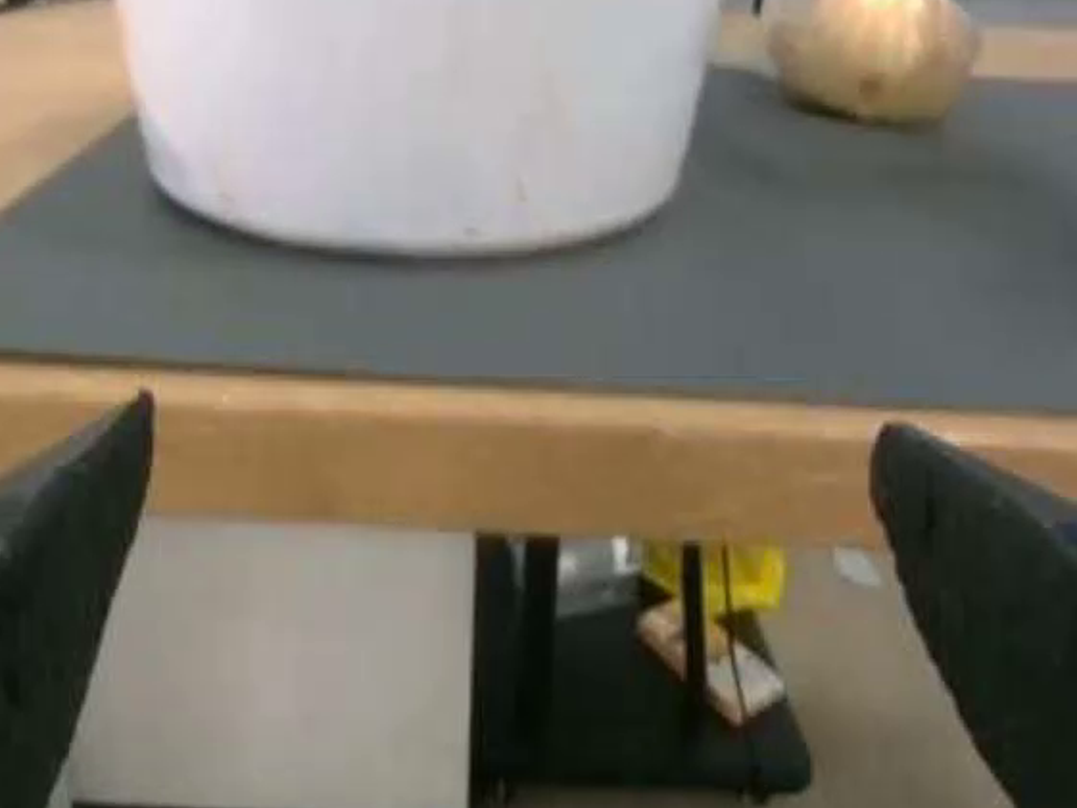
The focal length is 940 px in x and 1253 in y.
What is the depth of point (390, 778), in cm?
111.0
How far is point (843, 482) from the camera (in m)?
0.233
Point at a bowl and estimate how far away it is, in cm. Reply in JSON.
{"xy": [411, 12], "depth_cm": 25.3}
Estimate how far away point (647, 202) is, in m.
0.324
